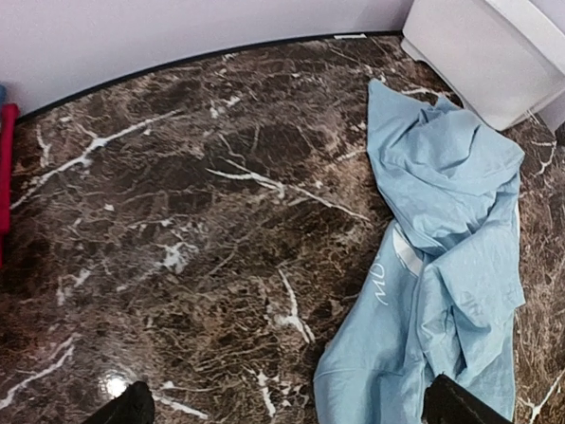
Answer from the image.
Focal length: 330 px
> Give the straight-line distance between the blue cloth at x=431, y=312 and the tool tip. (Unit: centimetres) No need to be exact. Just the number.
19
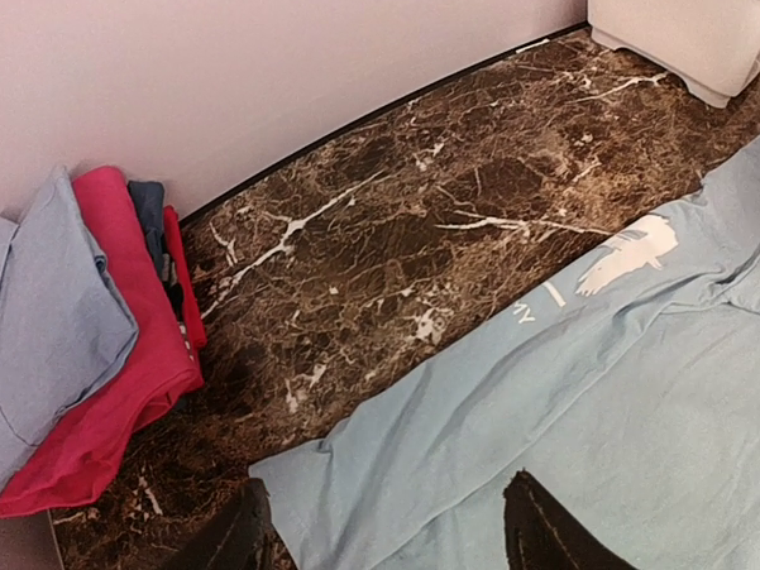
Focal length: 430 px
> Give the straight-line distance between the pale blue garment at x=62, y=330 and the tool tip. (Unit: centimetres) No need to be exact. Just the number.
23
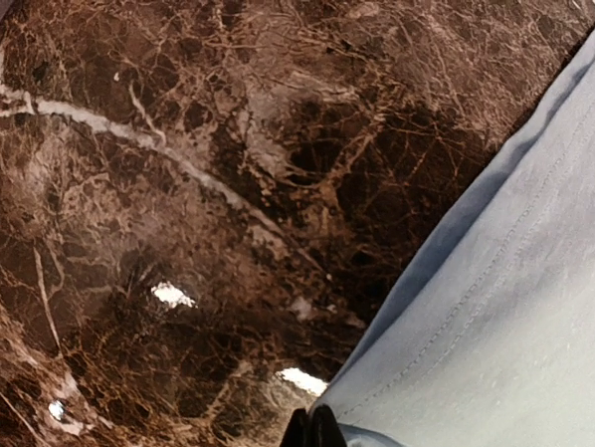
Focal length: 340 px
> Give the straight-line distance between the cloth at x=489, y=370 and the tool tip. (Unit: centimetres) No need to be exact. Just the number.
7
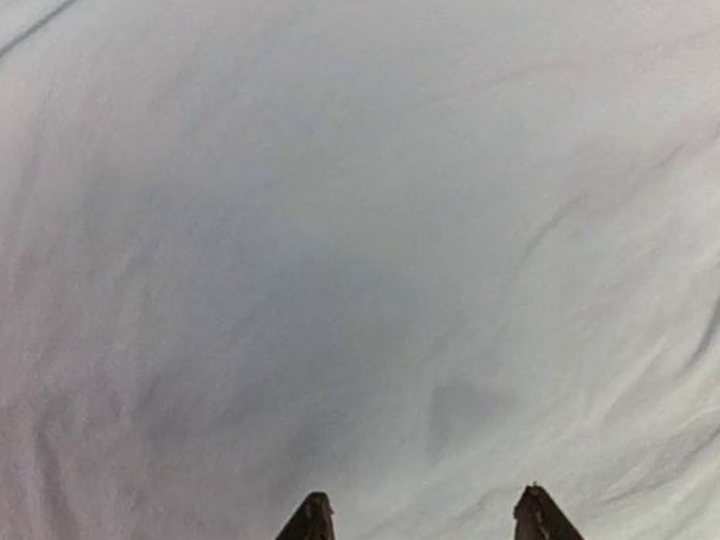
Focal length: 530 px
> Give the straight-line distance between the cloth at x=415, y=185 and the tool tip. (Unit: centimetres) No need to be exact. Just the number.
11
